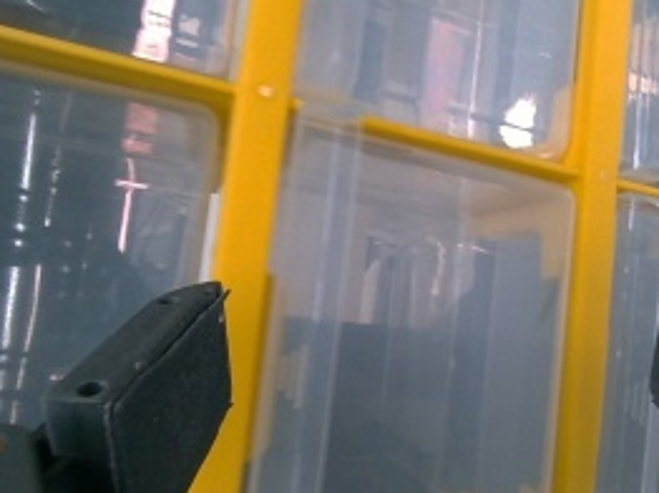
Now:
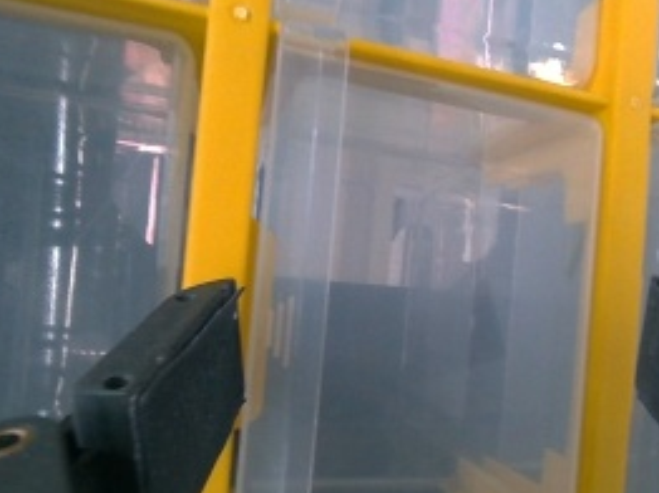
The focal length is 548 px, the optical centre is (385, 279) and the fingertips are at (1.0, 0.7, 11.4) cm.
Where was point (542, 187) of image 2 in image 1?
[519, 243]
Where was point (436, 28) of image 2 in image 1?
[421, 104]
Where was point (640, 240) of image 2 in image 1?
[607, 294]
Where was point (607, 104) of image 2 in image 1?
[579, 176]
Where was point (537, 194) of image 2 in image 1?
[514, 249]
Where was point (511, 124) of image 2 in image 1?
[493, 188]
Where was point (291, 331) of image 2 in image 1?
[304, 376]
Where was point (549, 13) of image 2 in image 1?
[526, 95]
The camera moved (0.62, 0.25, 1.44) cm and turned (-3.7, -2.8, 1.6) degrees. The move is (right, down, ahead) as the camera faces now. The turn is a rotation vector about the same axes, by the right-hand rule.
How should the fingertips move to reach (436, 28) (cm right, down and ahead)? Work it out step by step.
Match in image 1: (421, 104)
Lens distortion: small
Without the rotation = (421, 104) rotated by (3.7, 2.8, -1.6) degrees = (444, 62)
Shift in y = 62 - 28 = 34 px
Pixels from centre = 62 - 279 = -217 px
Depth = (focal length * move down - pixels from centre * move ahead) / shift = (548 * 0.25 - (-217) * 1.44) / 34 = (137 - (-312.48)) / 34 = 449.48 / 34 = 13.2 cm
Right of the camera = (x - centre x) * depth / focal length = (436 - 385) * 13.2 / 548 = 1.2 cm
Down from the camera = (y - centre y) * depth / focal length = (28 - 279) * 13.2 / 548 = -6.0 cm
Offset = (right, down, depth) - fingertips = (1.2, -6.0, 13.2) - (1.0, 0.7, 11.4) = (0.2, -6.7, 1.8) cm
Would closing now pinch that exact spot? no
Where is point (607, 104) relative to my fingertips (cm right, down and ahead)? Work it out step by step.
Match in image 1: (579, 176)
Lens distortion: small
Without the rotation = (579, 176) rotated by (3.7, 2.8, -1.6) degrees = (609, 131)
Shift in y = 131 - 104 = 27 px
Pixels from centre = 131 - 279 = -148 px
Depth = (focal length * move down - pixels from centre * move ahead) / shift = (548 * 0.25 - (-148) * 1.44) / 27 = (137 - (-213.12)) / 27 = 350.12 / 27 = 13.0 cm
Right of the camera = (x - centre x) * depth / focal length = (607 - 385) * 13.0 / 548 = 5.3 cm
Down from the camera = (y - centre y) * depth / focal length = (104 - 279) * 13.0 / 548 = -4.2 cm
Offset = (right, down, depth) - fingertips = (5.3, -4.2, 13.0) - (1.0, 0.7, 11.4) = (4.3, -4.9, 1.6) cm
Would closing now pinch that exact spot? no
